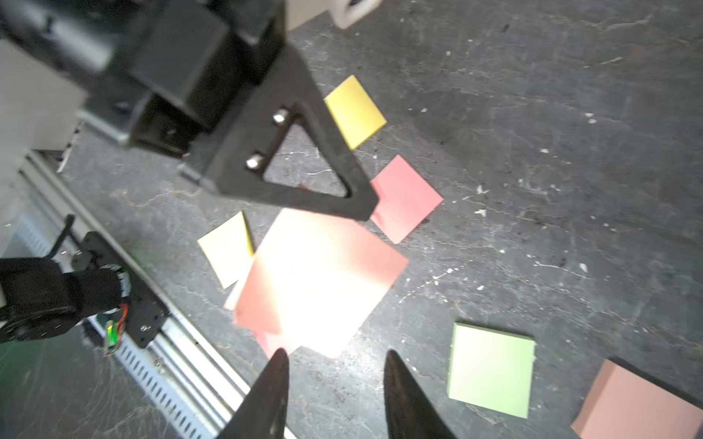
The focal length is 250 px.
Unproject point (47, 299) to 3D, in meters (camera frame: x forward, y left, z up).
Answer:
(0.293, 0.347, -0.088)

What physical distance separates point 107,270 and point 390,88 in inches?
18.39

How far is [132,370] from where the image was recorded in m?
0.38

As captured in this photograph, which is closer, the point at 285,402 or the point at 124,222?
the point at 285,402

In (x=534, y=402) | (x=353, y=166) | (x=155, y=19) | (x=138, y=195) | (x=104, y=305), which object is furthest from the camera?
(x=138, y=195)

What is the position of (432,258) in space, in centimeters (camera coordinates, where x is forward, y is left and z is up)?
(29.5, -11.3, -4.3)

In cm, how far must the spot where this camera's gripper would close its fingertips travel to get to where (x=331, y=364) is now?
25.5

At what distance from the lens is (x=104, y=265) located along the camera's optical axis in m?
0.39

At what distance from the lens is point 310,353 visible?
324mm

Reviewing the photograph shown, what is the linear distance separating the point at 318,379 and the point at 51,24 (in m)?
0.36

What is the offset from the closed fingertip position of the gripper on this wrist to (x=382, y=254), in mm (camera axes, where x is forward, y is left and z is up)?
(44, -24, 33)

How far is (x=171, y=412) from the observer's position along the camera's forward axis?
36.3 cm

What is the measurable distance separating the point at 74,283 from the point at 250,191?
391mm

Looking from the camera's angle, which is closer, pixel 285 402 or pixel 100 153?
pixel 285 402

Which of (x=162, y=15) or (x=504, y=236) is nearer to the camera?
(x=162, y=15)

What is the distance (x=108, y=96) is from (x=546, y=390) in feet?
1.34

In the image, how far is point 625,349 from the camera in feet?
0.83

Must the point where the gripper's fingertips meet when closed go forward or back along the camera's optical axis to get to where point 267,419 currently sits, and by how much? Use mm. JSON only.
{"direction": "back", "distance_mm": 27}

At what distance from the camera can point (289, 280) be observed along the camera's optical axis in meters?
0.13

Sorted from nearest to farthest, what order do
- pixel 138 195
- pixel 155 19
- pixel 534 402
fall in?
pixel 155 19 < pixel 534 402 < pixel 138 195

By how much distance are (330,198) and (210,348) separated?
34.7cm

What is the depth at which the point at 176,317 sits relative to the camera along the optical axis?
37.2cm

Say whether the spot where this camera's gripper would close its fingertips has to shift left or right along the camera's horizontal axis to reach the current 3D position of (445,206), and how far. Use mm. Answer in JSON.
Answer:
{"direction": "right", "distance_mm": 128}

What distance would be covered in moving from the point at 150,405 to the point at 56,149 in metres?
0.45

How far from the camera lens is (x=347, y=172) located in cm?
12.3

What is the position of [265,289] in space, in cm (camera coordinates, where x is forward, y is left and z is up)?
(13.2, 3.9, -3.5)

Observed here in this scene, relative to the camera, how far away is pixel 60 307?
0.30 m
